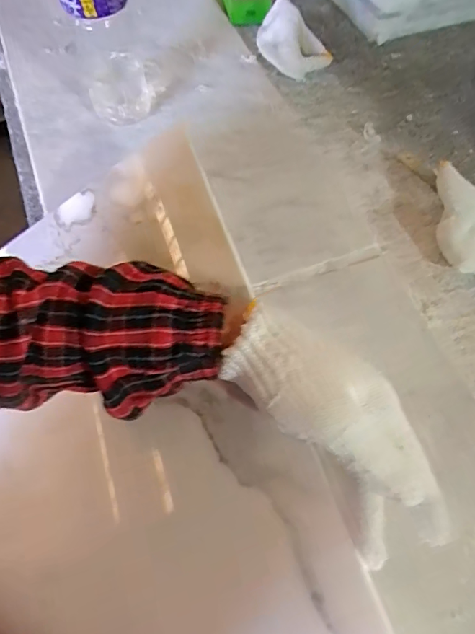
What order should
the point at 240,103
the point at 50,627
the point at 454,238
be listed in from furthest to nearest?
1. the point at 240,103
2. the point at 454,238
3. the point at 50,627

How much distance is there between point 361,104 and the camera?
1.866 feet

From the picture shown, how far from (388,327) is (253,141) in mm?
276

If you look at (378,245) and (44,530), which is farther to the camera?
(378,245)

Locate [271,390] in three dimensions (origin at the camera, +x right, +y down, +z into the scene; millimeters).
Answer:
(18, 38, 238)

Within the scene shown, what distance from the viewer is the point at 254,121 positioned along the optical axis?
0.55 m

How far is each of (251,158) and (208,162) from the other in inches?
2.32

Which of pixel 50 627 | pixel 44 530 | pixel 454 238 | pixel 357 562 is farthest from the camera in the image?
pixel 454 238

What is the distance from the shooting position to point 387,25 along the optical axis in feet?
2.09

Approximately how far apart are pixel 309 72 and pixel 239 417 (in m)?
0.48

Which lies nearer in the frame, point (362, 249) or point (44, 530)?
point (44, 530)

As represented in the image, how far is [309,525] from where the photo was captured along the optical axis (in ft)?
0.90

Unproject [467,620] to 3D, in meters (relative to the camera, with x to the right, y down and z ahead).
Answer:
(0.156, 0.205, 0.310)

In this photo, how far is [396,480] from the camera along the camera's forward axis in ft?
0.76

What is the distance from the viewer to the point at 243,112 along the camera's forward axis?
0.55 m

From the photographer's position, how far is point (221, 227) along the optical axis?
1.188ft

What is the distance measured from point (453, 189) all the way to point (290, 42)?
0.29 m

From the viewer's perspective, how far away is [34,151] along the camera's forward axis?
0.53m

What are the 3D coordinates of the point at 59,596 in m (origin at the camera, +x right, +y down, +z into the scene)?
(-0.136, 0.214, 0.366)

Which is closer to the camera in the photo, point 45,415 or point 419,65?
point 45,415

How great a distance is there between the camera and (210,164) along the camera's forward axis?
489 mm

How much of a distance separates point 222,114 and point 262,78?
0.08 metres

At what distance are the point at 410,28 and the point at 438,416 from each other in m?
0.58
